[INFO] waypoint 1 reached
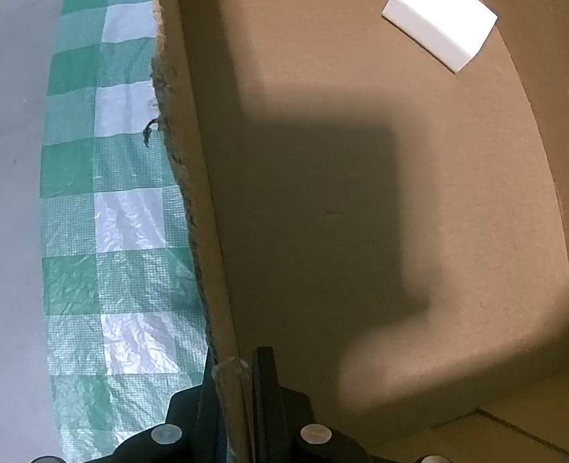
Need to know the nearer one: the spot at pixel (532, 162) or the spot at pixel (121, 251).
The spot at pixel (121, 251).
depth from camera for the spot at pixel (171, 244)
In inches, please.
~7.0 inches.
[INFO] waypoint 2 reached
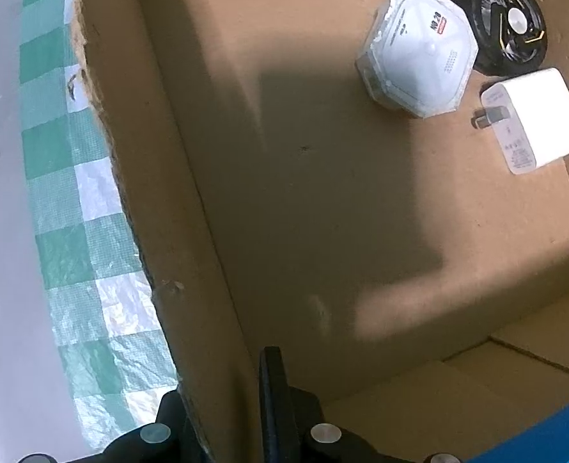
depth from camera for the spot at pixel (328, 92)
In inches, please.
~7.4 inches.
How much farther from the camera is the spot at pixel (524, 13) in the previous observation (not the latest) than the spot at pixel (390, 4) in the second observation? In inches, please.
1.4 inches.
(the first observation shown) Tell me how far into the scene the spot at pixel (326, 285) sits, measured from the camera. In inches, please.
~7.3 inches.
